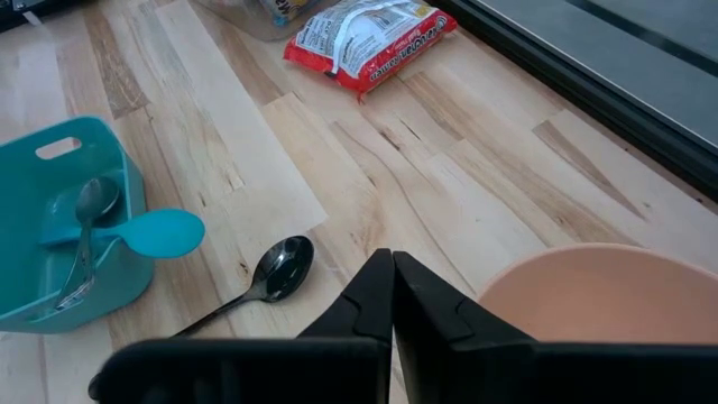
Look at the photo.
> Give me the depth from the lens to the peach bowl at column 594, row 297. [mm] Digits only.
181
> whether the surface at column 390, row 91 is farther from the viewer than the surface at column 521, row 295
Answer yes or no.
Yes
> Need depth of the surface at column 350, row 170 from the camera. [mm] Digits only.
303
